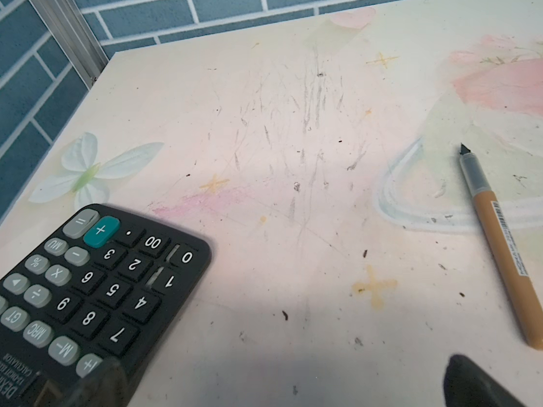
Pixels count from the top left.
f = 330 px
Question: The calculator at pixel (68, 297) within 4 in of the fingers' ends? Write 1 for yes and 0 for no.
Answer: 0

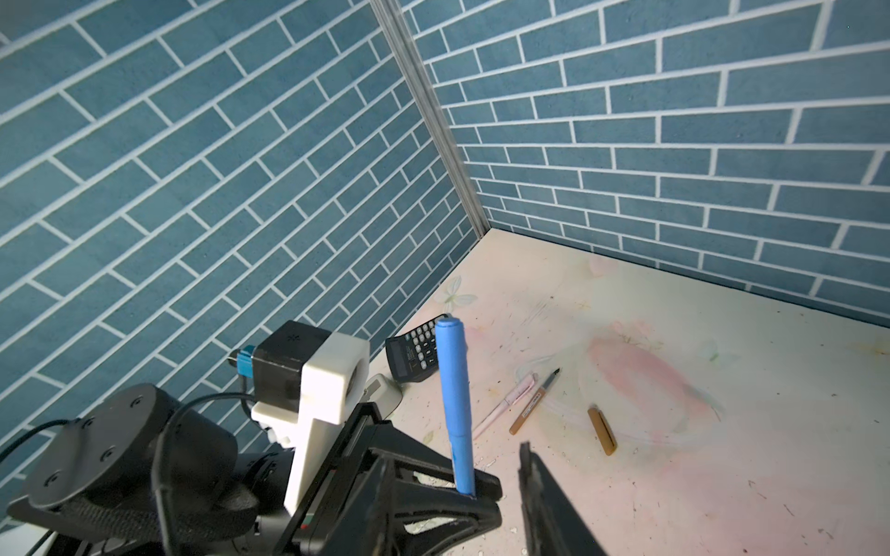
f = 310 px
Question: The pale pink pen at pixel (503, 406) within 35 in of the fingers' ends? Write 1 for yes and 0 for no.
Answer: 1

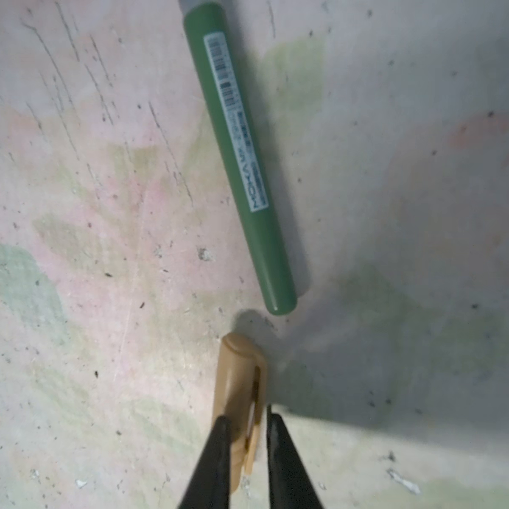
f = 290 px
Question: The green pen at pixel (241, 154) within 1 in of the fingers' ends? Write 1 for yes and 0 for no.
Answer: 0

